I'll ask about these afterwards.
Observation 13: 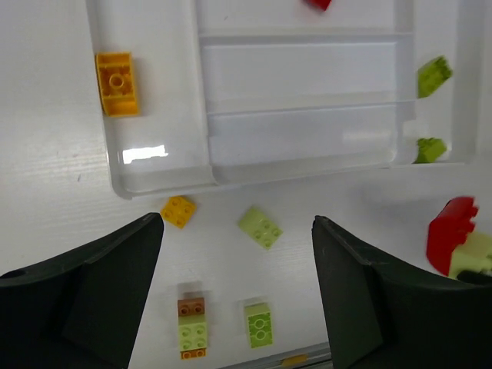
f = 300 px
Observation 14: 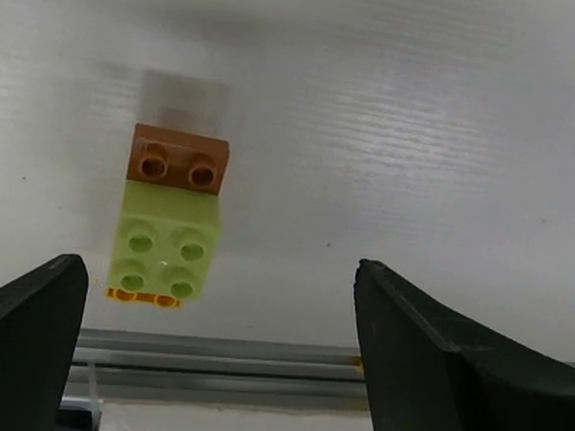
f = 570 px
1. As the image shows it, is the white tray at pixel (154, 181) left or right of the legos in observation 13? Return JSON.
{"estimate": "left"}
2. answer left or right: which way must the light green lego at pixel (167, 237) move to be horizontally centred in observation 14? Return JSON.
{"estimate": "right"}
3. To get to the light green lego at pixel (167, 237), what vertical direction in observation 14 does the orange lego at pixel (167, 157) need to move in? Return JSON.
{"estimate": "down"}
